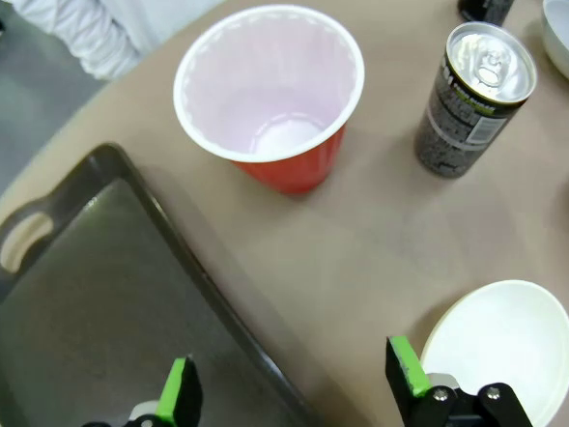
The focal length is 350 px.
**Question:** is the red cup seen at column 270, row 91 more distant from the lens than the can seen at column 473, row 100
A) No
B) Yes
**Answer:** B) Yes

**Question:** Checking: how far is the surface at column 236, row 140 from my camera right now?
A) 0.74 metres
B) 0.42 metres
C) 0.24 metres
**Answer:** C) 0.24 metres

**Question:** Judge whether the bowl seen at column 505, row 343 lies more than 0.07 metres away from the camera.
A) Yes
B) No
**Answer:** A) Yes

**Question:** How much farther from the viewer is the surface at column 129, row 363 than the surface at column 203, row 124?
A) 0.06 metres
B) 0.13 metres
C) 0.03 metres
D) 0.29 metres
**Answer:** A) 0.06 metres

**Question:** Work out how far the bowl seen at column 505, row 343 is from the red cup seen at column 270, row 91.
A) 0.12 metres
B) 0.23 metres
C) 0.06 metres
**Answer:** B) 0.23 metres

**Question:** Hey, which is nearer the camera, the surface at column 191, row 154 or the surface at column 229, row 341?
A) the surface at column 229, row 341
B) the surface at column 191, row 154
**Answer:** A) the surface at column 229, row 341

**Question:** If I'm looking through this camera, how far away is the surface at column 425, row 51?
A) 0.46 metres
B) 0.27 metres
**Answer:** B) 0.27 metres

